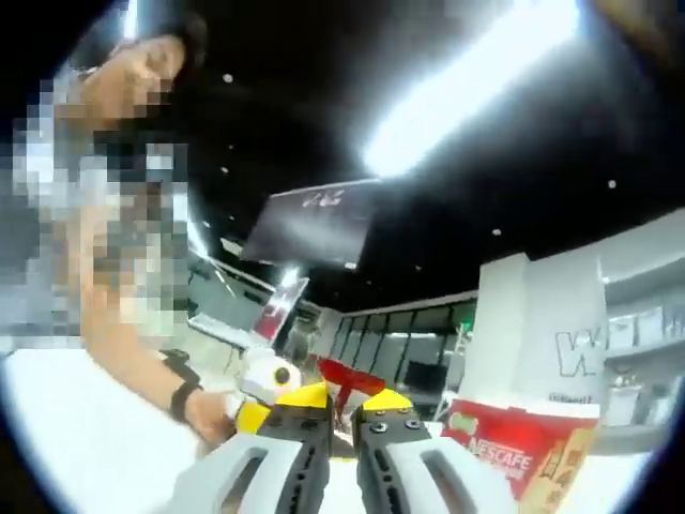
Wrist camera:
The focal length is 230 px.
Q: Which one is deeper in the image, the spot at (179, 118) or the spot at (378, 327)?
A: spot at (378, 327)
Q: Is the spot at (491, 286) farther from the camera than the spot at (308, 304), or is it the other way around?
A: spot at (308, 304)
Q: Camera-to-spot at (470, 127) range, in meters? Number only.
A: 1.24
